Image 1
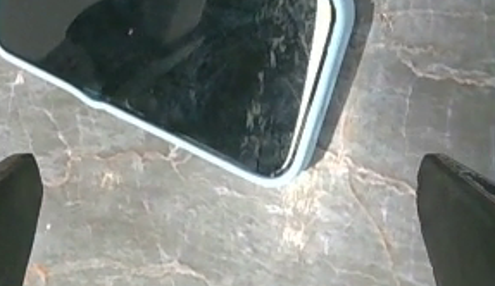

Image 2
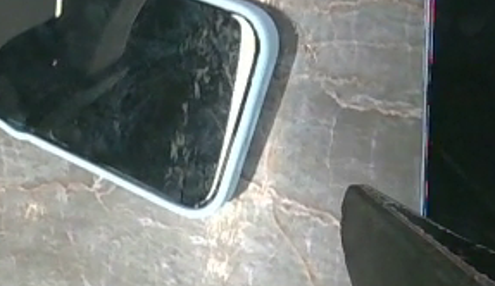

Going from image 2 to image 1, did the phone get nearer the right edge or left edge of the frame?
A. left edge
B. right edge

B. right edge

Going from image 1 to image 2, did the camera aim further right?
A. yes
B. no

A. yes

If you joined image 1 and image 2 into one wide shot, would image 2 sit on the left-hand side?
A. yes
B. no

B. no

